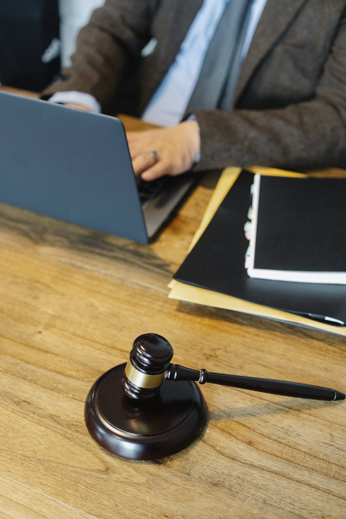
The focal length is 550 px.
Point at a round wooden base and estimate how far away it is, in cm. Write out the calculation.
Pixel: (143, 417)
Opposite edges: (84, 414), (205, 420)
Span in the image = √((205 − 84)² + (420 − 414)²) = 121 px
True span ≈ 10.6 cm
Distance = focal length × true span / span in the image = 550 × 10.6 / 121 = 48.2 cm
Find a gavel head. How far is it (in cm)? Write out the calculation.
Pixel: (147, 366)
Opposite edges: (135, 398), (158, 335)
Span in the image = √((158 − 135)² + (398 − 335)²) = 67 px
True span ≈ 5.7 cm
Distance = focal length × true span / span in the image = 550 × 5.7 / 67 = 46.8 cm
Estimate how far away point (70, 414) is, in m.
0.501
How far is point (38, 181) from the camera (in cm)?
62.8
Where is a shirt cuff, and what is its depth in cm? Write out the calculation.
Pixel: (77, 99)
Opposite edges: (52, 95), (100, 105)
Span in the image = √((100 − 52)² + (105 − 95)²) = 49 px
True span ≈ 8.5 cm
Distance = focal length × true span / span in the image = 550 × 8.5 / 49 = 95.4 cm
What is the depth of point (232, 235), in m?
0.668
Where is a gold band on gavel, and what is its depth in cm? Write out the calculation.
Pixel: (142, 378)
Opposite edges: (125, 371), (161, 384)
Span in the image = √((161 − 125)² + (384 − 371)²) = 38 px
True span ≈ 3.3 cm
Distance = focal length × true span / span in the image = 550 × 3.3 / 38 = 47.8 cm
